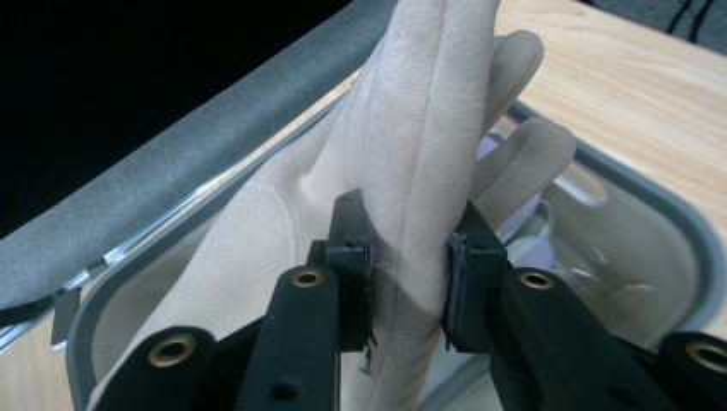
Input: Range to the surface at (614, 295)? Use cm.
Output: 20.9 cm
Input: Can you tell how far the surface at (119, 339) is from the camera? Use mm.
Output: 214 mm
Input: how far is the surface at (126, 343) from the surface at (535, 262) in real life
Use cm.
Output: 23.3 cm
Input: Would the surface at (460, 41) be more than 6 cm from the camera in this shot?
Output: yes
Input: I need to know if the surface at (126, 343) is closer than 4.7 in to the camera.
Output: no
